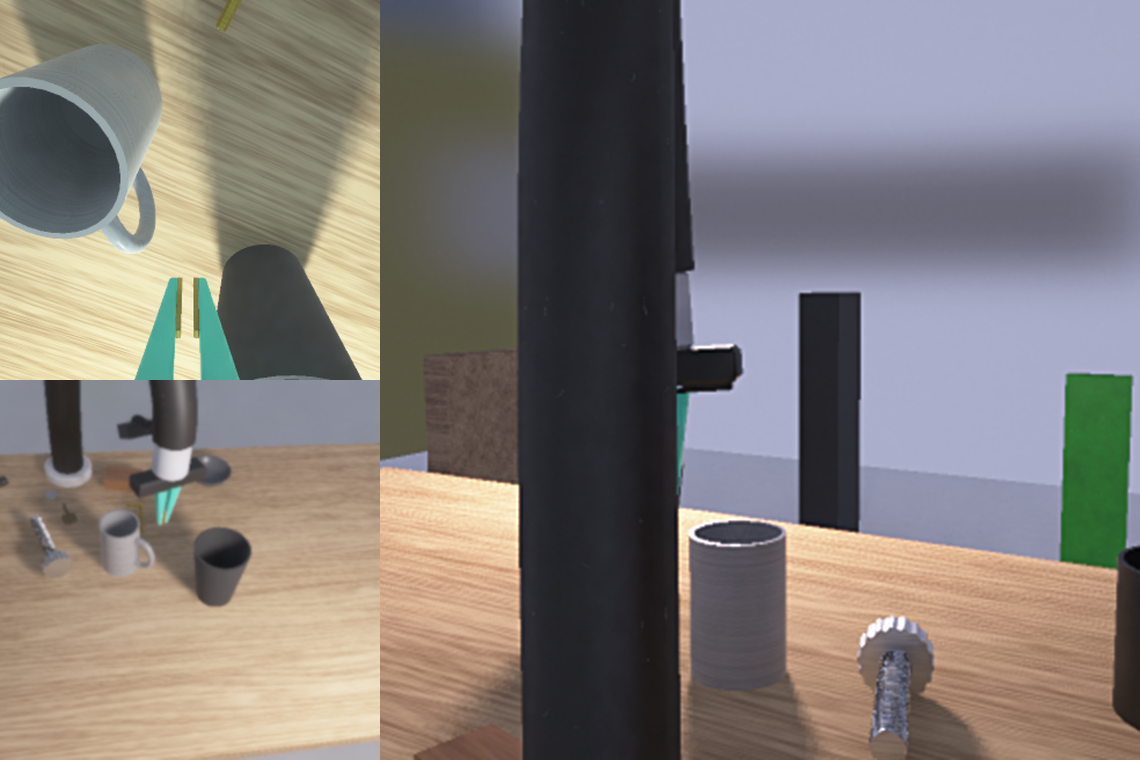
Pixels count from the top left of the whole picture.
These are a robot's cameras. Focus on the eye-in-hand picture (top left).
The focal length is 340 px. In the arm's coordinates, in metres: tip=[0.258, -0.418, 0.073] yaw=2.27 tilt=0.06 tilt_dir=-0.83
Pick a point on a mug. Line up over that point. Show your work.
Mug: pixel (63, 147)
Going straight down, the gripper lands at: (198, 166)
Gap right in the image ≈ -0.079 m
Gap up in the image ≈ 0.021 m
Image right, in the arm's axes = (cos(yaw), sin(yaw)) = (cos(2.27), sin(2.27)) = (-0.644, 0.765)
Image up, in the arm's axes = (-sin(yaw), cos(yaw)) = (-0.765, -0.644)
Move = gap right × image right + gap up × image up = -0.079 × (-0.644, 0.765) + 0.021 × (-0.765, -0.644) = (0.035, -0.074) m
Target = tip + move = (0.258, -0.418) + (0.035, -0.074) = (0.293, -0.492) m
Length of the move = √(0.035² + (-0.074)²) = 0.082 m
Lined up before the move (within 0.02 m)? 0.082 ≥ 0.02, so no
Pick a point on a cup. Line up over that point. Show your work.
Cup: pixel (288, 346)
Going straight down, the gripper lands at: (198, 166)
Gap right in the image ≈ 0.050 m
Gap up in the image ≈ -0.051 m
Image right, in the arm's axes = (cos(yaw), sin(yaw)) = (cos(2.27), sin(2.27)) = (-0.644, 0.765)
Image up, in the arm's axes = (-sin(yaw), cos(yaw)) = (-0.765, -0.644)
Move = gap right × image right + gap up × image up = 0.050 × (-0.644, 0.765) + (-0.051) × (-0.765, -0.644) = (0.007, 0.071) m
Target = tip + move = (0.258, -0.418) + (0.007, 0.071) = (0.265, -0.347) m
Length of the move = √(0.007² + 0.071²) = 0.071 m
Lined up before the move (within 0.02 m)? 0.071 ≥ 0.02, so no
